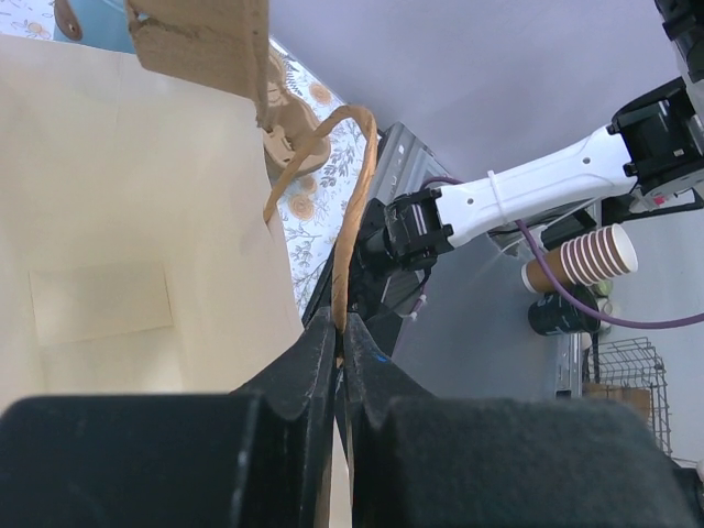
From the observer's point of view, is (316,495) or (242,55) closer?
(316,495)

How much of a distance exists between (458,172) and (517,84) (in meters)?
0.199

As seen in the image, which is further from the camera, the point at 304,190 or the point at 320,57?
the point at 320,57

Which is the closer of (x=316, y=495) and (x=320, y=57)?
(x=316, y=495)

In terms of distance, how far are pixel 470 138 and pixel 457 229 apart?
34.6 cm

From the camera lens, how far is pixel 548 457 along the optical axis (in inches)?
1.19

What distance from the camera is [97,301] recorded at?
15.29 inches

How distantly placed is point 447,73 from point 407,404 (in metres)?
0.728

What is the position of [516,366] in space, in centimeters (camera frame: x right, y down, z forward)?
(29.7, 17.0, 73.8)

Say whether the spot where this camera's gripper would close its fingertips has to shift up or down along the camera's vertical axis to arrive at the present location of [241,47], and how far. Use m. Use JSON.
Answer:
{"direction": "up", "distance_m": 0.085}

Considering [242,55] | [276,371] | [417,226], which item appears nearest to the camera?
[276,371]

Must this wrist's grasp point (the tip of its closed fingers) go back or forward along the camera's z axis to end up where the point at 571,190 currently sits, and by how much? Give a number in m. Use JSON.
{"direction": "forward", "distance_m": 0.290}

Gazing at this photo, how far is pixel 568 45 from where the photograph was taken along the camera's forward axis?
0.600 metres

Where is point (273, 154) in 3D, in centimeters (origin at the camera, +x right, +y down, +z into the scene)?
(-8.4, -13.6, 51.9)

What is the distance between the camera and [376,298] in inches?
23.14

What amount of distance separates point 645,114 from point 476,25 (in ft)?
0.972

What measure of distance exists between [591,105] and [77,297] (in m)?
0.742

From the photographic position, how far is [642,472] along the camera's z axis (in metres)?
0.030

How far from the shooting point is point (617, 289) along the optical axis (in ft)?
7.503

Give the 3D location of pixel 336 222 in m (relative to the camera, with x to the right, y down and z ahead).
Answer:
(-0.010, -0.063, 0.603)

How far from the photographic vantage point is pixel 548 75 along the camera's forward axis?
641mm

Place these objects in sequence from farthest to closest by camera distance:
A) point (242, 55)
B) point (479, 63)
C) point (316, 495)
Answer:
point (479, 63)
point (242, 55)
point (316, 495)

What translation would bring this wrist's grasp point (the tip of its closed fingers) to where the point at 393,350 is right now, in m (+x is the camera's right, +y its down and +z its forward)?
(0.069, 0.094, 0.439)

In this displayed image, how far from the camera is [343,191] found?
0.633 m

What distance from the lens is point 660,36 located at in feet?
1.866

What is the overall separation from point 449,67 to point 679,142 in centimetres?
36.3

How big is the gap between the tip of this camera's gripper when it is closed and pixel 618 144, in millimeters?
406
